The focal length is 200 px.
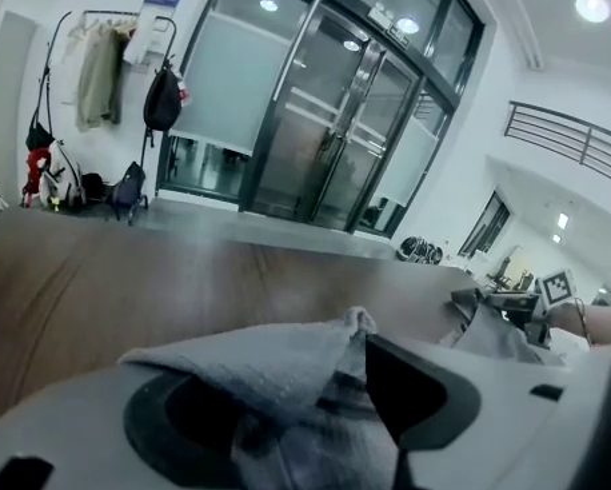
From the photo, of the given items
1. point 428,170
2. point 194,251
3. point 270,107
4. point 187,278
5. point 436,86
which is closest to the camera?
point 187,278

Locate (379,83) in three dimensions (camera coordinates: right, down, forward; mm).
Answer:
(879, -1907, 1909)

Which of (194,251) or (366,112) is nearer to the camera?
(194,251)

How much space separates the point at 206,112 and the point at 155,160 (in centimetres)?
67.4

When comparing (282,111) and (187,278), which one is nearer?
(187,278)

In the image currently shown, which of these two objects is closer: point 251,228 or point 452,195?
point 251,228

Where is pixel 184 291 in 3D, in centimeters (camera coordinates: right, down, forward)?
(-11.4, 4.5, 17.3)

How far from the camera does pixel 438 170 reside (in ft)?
8.758

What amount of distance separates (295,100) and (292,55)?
455 mm

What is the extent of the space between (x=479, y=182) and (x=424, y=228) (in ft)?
5.247

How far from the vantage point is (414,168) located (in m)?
2.816

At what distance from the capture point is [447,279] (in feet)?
1.649

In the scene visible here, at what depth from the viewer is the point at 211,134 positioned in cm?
175.9

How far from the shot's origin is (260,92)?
66.13 inches

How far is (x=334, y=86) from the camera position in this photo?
181.5 centimetres

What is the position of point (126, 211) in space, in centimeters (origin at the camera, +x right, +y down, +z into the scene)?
(-139.3, -24.8, 125.1)

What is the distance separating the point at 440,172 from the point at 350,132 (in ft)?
5.331

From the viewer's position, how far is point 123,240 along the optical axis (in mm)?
187

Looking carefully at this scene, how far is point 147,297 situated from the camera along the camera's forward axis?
14.9 centimetres

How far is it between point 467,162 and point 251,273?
3.947m

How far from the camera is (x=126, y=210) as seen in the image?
1246 millimetres

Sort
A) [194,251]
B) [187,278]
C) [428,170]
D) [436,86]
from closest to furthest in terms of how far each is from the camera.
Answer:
[187,278], [194,251], [436,86], [428,170]

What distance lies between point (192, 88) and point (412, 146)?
2.883 metres
